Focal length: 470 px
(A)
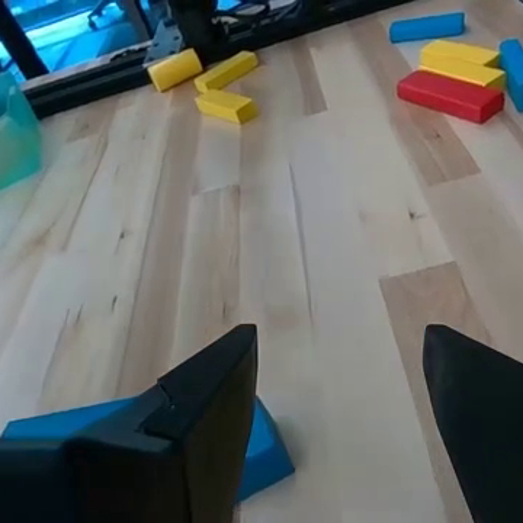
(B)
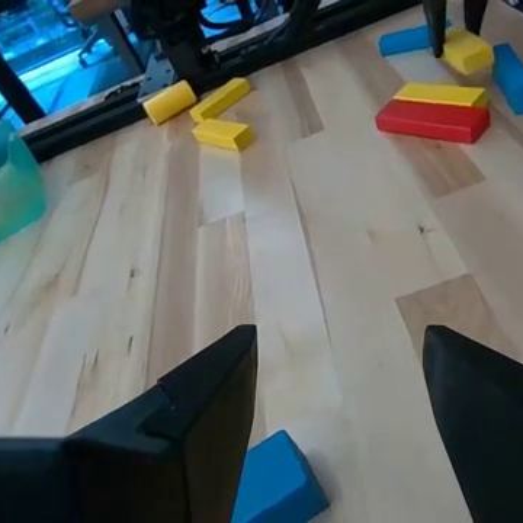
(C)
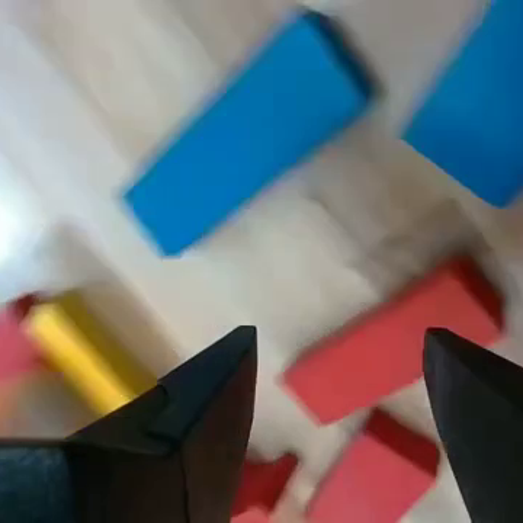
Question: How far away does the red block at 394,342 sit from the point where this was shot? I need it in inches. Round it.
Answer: 6 in

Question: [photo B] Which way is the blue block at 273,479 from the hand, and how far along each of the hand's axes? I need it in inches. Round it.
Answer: Left 1 in; down 4 in; forward 2 in

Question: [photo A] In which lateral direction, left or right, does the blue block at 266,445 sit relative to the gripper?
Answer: Left

